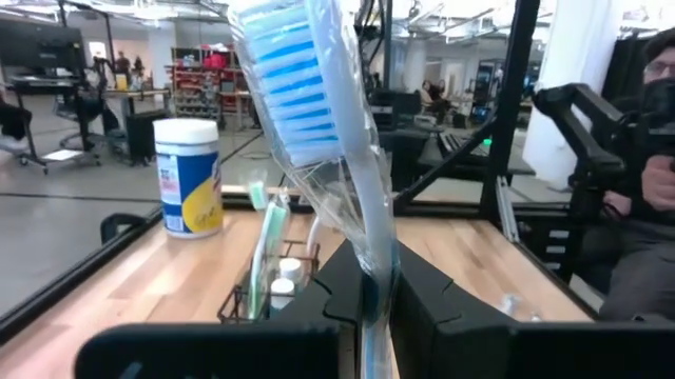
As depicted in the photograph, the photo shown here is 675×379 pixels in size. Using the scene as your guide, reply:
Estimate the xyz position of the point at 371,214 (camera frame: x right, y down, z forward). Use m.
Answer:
(0.008, 0.005, 0.085)

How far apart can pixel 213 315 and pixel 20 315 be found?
215mm

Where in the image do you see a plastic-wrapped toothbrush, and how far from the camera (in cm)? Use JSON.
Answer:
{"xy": [315, 125], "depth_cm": 8.3}

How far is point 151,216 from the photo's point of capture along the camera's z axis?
667 millimetres

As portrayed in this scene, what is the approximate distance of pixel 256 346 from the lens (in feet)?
0.117

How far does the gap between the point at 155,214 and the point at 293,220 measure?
0.276 m

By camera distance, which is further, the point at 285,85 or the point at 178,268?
the point at 178,268

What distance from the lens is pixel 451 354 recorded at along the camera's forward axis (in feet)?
0.172

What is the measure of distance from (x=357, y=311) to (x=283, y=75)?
0.055 metres

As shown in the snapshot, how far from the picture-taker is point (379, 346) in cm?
9.0

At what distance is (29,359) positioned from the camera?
360mm

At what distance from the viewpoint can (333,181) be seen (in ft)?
0.285

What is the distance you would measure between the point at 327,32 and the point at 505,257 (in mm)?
655

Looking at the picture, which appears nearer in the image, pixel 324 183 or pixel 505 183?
pixel 324 183

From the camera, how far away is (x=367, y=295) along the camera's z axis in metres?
0.087

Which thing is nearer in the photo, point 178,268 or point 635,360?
point 635,360

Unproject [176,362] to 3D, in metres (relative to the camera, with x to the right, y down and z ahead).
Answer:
(-0.018, 0.018, 0.036)

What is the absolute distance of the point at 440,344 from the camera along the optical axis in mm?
57
